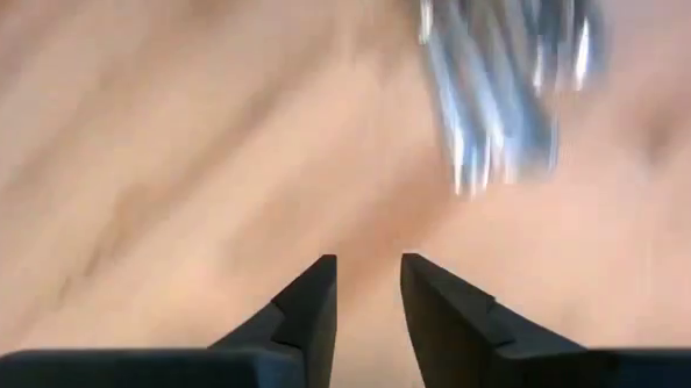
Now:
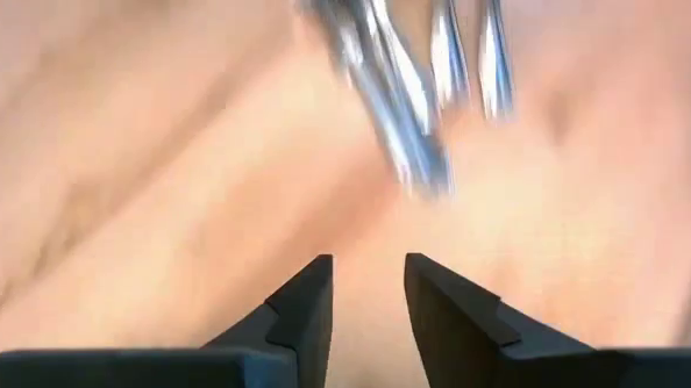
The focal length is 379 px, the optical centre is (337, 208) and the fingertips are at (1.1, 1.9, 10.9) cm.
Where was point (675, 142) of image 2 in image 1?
out of view
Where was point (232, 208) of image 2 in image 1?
[271, 216]
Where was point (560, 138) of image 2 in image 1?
[654, 158]
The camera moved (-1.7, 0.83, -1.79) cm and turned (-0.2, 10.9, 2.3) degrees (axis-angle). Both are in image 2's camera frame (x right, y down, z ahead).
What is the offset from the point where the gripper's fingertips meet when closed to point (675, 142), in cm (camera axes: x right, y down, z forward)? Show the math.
In image 1: out of view, so can't triangulate
Depth by eye ≈ 22.9 cm
Right of the camera ≈ 20.7 cm
Down from the camera ≈ -4.0 cm
From the fingertips = (right, down, depth) − fingertips = (20.7, -4.0, 22.9) − (1.1, 1.9, 10.9) = (19.6, -5.9, 12.0) cm
Would closing now pinch that exact spot? no
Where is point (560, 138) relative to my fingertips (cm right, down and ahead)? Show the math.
In image 1: (654, 158)
Lens distortion: small, but the shift is too small to rely on once the turn is undone
Depth by eye ≈ 22.7 cm
Right of the camera = (x − centre x) × depth / focal length = (560 − 337) × 22.7 / 379 = 13.4 cm
Down from the camera = (y − centre y) × depth / focal length = (138 − 208) × 22.7 / 379 = -4.2 cm
From the fingertips = (right, down, depth) − fingertips = (13.4, -4.2, 22.7) − (1.1, 1.9, 10.9) = (12.3, -6.1, 11.8) cm
Would closing now pinch that exact spot? no
